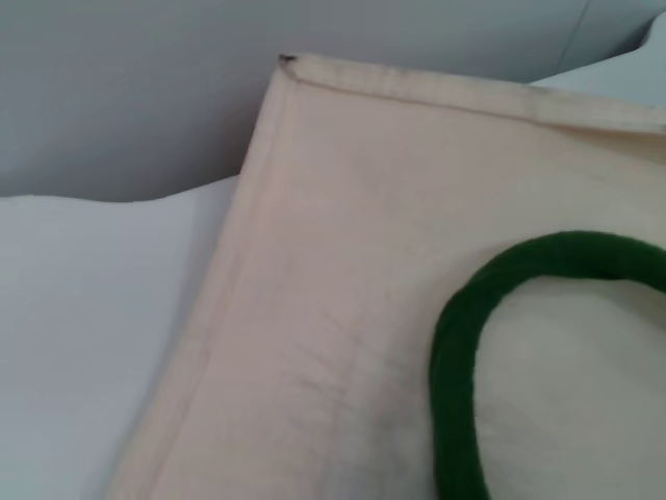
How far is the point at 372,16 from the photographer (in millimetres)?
295

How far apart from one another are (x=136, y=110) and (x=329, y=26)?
3.76 inches

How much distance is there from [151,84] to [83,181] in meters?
0.064

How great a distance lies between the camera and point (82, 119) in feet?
0.927

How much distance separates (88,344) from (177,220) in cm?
6.5

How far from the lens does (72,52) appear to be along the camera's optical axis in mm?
256

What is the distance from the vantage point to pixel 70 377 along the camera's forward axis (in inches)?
9.24

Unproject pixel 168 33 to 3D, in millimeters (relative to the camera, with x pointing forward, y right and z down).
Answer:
(264, -65, -91)

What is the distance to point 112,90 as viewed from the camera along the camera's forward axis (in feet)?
0.907

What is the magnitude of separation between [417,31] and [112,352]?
0.674 feet

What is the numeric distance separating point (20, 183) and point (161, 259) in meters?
0.088

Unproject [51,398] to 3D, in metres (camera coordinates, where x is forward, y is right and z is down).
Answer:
(0.230, -0.098, 0.052)

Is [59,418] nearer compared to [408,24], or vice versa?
[59,418]

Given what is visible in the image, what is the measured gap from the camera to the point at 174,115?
0.981ft

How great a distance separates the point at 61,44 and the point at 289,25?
9.5 cm

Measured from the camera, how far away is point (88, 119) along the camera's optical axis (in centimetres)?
28.4

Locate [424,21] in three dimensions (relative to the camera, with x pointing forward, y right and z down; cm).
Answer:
(30.9, 4.7, -11.2)

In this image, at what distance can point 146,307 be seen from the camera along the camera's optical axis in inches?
9.90

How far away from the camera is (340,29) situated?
29.4cm
